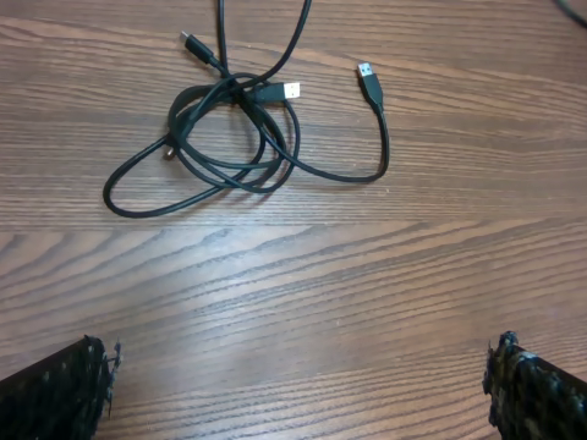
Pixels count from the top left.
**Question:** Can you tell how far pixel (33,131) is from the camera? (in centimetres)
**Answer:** 28.8 centimetres

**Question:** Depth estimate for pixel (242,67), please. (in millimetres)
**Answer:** 342 millimetres

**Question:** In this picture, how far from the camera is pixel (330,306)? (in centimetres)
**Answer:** 32.9 centimetres

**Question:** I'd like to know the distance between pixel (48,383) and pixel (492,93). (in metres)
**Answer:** 0.460 metres

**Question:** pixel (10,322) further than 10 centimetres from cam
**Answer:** yes

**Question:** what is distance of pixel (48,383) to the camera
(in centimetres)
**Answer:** 7.6 centimetres

